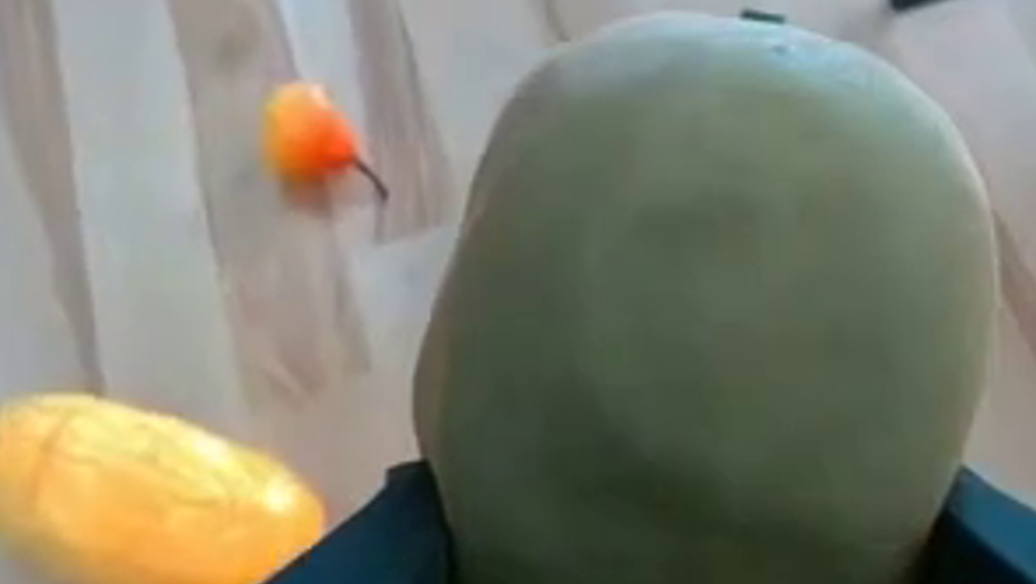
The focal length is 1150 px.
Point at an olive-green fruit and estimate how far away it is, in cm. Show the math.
Pixel: (705, 354)
Edges: (430, 334), (946, 488)
Size in the image = √((946 − 430)² + (488 − 334)²) = 538 px
True size ≈ 4.3 cm
Depth = focal length × true size / size in the image = 1150 × 4.3 / 538 = 9.2 cm
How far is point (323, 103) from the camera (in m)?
0.395
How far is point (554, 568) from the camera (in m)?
0.089
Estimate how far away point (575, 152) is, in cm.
8.8
